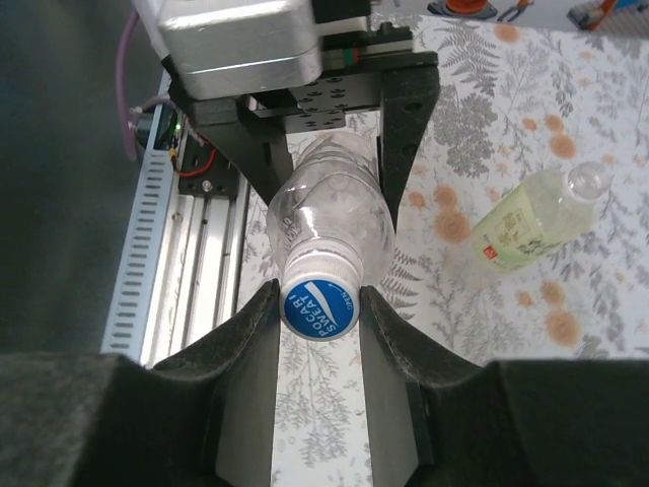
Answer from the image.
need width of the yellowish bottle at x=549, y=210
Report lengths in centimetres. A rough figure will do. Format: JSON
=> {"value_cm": 6}
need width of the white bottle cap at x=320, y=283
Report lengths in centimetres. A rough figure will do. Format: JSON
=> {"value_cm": 3}
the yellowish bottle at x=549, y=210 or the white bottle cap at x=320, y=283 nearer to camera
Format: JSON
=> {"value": "white bottle cap"}
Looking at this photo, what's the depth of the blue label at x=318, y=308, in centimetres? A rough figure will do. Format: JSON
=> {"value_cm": 14}
